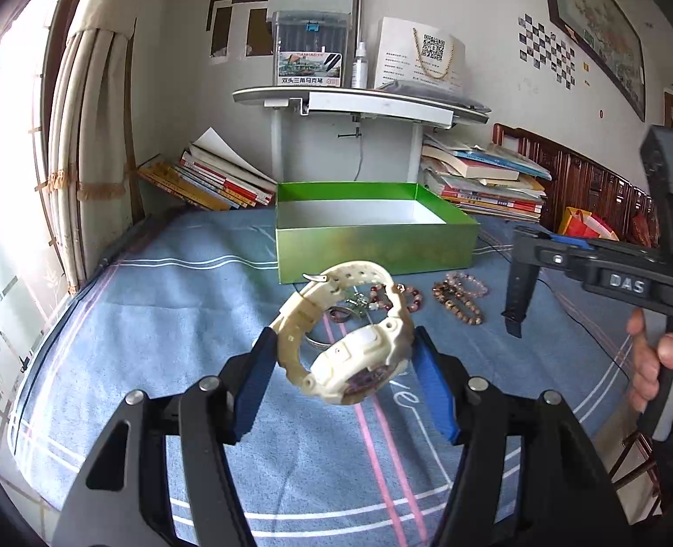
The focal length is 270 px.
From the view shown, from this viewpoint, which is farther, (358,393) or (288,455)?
(288,455)

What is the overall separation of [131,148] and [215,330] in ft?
1.35

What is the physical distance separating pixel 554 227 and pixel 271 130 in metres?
1.18

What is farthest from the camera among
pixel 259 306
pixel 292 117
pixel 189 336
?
pixel 292 117

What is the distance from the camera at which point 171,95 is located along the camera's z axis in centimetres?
46.3

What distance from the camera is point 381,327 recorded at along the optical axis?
9.7 centimetres

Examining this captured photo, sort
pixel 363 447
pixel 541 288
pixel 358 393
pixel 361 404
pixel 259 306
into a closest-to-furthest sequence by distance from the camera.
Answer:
1. pixel 358 393
2. pixel 363 447
3. pixel 361 404
4. pixel 259 306
5. pixel 541 288

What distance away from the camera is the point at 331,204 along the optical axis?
0.48 meters

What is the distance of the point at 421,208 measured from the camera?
1.621 ft

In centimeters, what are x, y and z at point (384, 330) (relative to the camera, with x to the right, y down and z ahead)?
(1.7, 2.1, 9.6)

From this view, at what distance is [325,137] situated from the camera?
0.62 meters

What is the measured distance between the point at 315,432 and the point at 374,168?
26.27 inches

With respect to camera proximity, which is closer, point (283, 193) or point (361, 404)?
point (361, 404)

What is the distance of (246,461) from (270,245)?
1.036 feet

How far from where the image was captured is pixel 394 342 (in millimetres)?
93

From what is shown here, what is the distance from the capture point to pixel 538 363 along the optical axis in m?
0.22

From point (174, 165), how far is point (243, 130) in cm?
20.3

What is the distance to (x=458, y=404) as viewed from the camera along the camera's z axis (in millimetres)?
69

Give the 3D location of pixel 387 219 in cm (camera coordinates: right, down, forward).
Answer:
(9.5, -10.0, 49.5)

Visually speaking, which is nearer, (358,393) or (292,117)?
(358,393)

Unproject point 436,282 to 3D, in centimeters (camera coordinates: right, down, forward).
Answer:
(12.6, 1.3, 32.6)

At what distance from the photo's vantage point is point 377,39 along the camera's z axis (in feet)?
1.41

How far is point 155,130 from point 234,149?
215 millimetres
